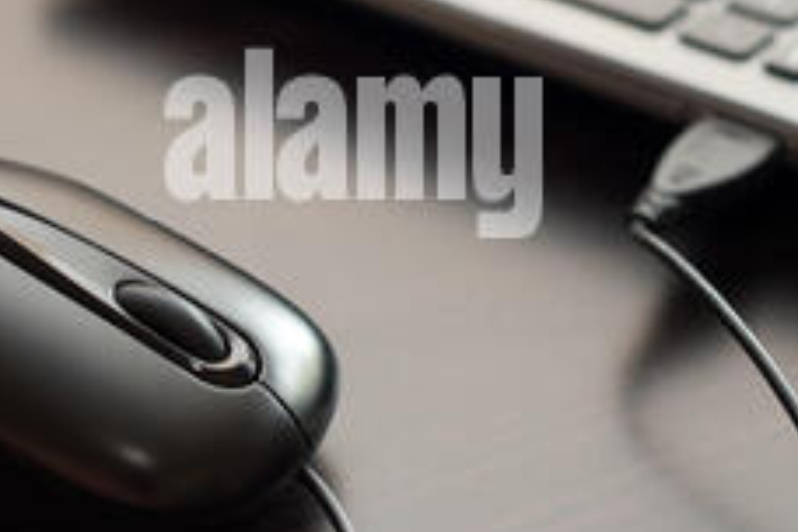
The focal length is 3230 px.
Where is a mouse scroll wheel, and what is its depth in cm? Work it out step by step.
Position in the image: (173, 320)
Opposite edges: (117, 285), (229, 351)
Span in pixels = √((229 - 117)² + (351 - 285)²) = 130 px
Physical span ≈ 1.9 cm
Depth = focal length × physical span / span in pixels = 3230 × 1.9 / 130 = 47.2 cm
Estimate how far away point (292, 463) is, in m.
0.475
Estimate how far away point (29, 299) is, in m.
0.477
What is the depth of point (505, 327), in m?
0.526
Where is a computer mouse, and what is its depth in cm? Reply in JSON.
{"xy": [1, 334], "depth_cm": 47.2}
